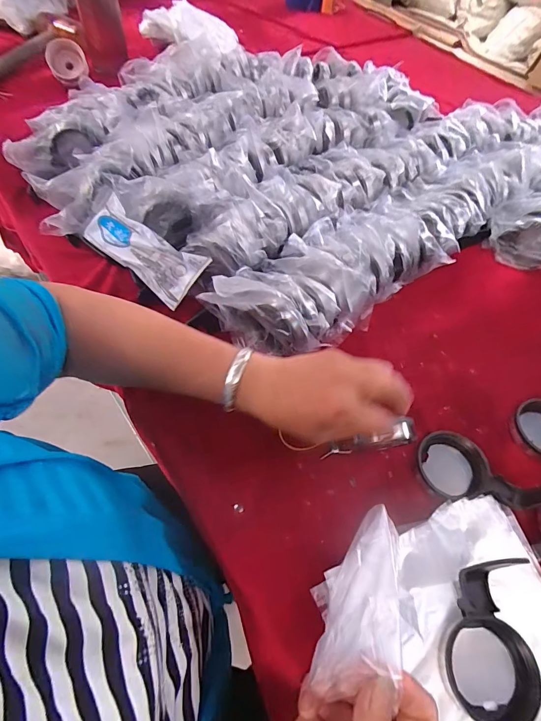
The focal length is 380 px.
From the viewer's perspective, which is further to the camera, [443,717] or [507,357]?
[507,357]

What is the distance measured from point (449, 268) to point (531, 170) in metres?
0.248

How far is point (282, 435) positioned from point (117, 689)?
0.237 metres

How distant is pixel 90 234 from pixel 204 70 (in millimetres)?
494

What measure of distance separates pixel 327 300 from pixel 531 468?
0.962 ft

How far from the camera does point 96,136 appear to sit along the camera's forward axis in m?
0.592

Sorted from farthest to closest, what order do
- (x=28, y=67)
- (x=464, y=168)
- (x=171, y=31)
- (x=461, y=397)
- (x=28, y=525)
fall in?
(x=171, y=31) → (x=28, y=67) → (x=464, y=168) → (x=461, y=397) → (x=28, y=525)

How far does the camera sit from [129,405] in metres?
0.425

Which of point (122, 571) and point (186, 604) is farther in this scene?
point (186, 604)

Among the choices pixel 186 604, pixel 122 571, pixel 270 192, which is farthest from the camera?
pixel 270 192

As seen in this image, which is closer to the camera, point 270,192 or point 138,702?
point 138,702

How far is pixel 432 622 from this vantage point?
32.8 cm

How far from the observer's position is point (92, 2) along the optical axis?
0.810 meters

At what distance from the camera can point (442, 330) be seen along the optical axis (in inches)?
20.56

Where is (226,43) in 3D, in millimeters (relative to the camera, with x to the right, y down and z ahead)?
(-98, -710, 855)

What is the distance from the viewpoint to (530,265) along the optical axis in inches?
23.69

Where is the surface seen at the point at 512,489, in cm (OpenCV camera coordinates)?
(23.9, 12.8, 37.9)

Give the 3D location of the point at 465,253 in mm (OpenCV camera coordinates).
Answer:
(316, -174, 620)

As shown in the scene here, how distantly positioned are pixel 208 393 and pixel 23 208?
48.5 cm

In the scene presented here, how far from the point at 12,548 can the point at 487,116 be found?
91.9cm

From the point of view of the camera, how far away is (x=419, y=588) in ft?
1.105

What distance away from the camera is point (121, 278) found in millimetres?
519

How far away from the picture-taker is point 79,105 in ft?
1.977
